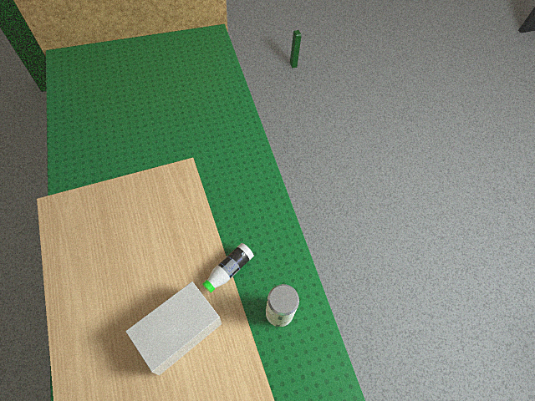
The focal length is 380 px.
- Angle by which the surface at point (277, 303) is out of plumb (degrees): 89 degrees
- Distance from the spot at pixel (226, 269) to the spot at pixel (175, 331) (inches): 7.0 inches
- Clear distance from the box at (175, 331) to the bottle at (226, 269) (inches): 0.7 inches
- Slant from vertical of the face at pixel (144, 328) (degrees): 90 degrees
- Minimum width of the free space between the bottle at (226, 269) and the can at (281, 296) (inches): 4.1 inches
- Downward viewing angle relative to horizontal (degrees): 60 degrees
